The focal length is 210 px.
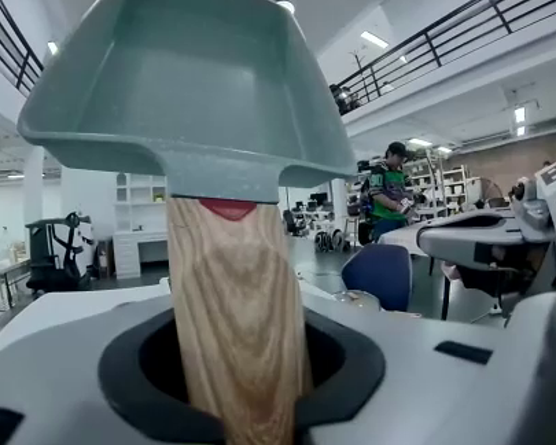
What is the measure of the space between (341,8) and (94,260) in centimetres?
706.4

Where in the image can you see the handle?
[235, 337]

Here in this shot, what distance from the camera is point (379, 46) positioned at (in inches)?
184.41

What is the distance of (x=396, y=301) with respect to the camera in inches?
42.03

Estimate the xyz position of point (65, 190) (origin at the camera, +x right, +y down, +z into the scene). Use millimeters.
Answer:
(-3629, -401, 2410)

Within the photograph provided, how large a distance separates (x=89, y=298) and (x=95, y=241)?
307.2cm

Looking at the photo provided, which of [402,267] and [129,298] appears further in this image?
[402,267]

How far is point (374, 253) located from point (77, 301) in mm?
1558

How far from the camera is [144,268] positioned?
10.892 feet

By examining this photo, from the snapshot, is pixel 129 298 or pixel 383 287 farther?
pixel 383 287

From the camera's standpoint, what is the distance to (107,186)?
2842 millimetres

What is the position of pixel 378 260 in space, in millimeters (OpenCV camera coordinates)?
(582, 228, 1206)

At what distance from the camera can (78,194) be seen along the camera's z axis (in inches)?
100.68

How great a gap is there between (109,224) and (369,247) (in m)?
3.832

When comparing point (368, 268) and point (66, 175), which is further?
point (66, 175)

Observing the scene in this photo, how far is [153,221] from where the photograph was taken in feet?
11.042

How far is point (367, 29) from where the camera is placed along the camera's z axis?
3995 millimetres

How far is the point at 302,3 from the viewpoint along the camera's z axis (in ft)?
10.262

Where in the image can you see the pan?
(194, 78)
